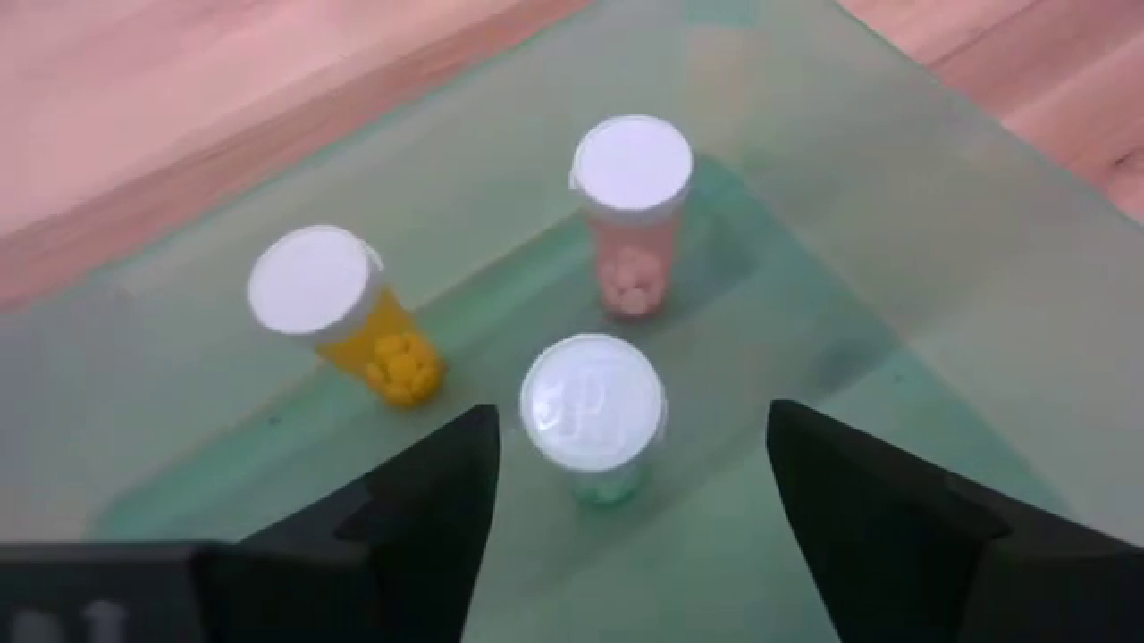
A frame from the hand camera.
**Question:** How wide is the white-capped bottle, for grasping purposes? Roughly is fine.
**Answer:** 3 centimeters

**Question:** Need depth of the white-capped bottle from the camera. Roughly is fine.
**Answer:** 11 centimeters

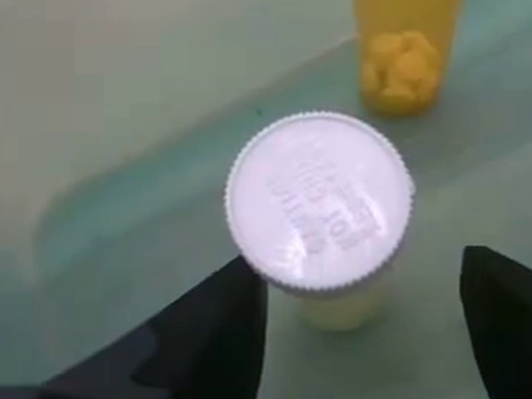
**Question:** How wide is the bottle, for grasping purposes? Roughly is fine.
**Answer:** 3 centimeters

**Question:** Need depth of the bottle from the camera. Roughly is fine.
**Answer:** 9 centimeters

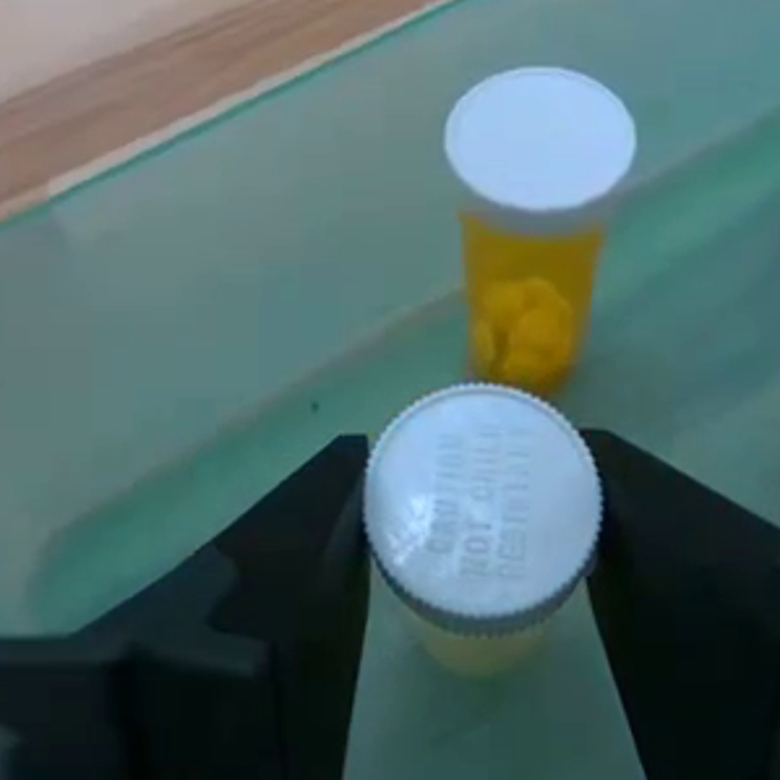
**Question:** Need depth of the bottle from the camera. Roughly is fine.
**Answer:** 10 centimeters

